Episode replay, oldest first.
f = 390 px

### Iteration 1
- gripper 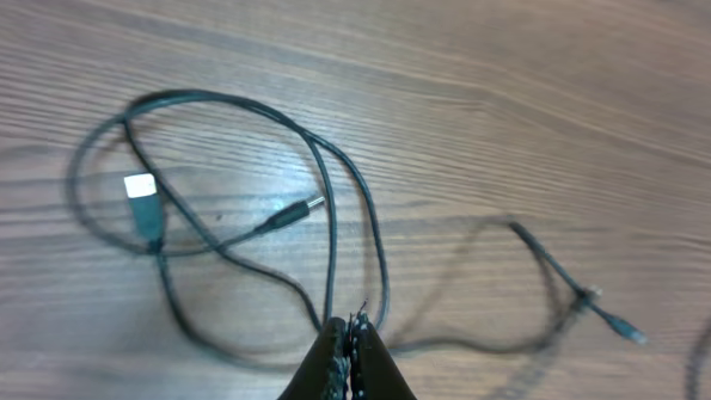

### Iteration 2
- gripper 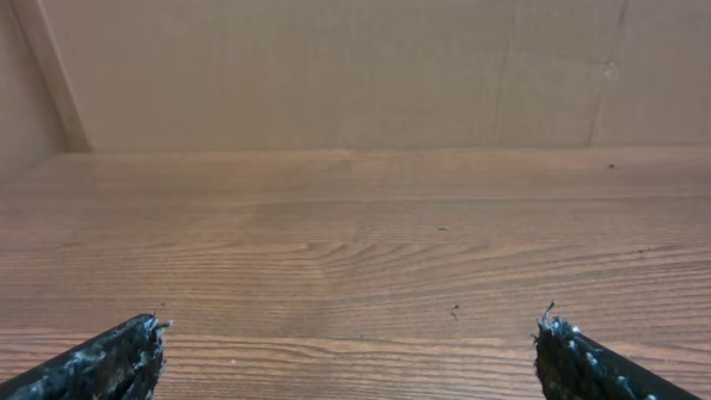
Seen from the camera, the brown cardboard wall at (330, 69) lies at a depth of 575 millimetres.
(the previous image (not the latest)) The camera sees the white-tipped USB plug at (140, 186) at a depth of 241 millimetres.
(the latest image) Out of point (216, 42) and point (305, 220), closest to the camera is point (305, 220).
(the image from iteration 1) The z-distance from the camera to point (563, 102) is 362 millimetres.
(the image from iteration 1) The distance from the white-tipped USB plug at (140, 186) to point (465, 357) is 270 millimetres.
